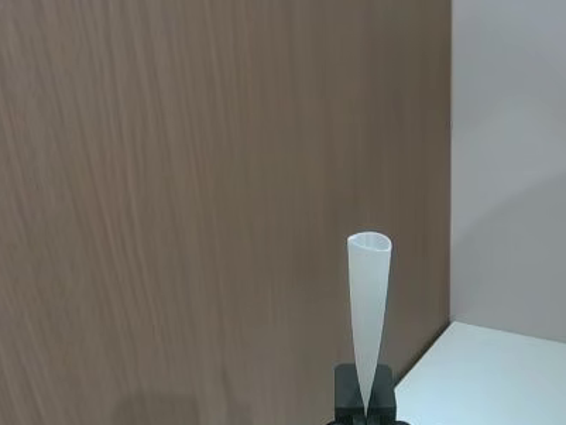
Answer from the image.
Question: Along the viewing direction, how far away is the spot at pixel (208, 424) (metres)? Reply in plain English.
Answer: The spot at pixel (208, 424) appears at a camera distance of 0.380 m.

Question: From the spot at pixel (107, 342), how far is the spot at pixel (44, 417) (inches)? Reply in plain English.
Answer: The distance separating the spot at pixel (107, 342) and the spot at pixel (44, 417) is roughly 1.9 in.

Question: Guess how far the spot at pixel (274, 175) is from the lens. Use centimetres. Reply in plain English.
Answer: From where the picture was taken, the spot at pixel (274, 175) is about 41.1 cm away.

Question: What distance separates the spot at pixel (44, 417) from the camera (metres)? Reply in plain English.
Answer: The camera sees the spot at pixel (44, 417) at a depth of 0.282 m.

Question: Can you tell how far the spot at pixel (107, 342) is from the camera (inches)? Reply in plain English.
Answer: The distance from the camera to the spot at pixel (107, 342) is 12.2 in.

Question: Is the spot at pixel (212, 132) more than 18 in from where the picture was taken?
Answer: no

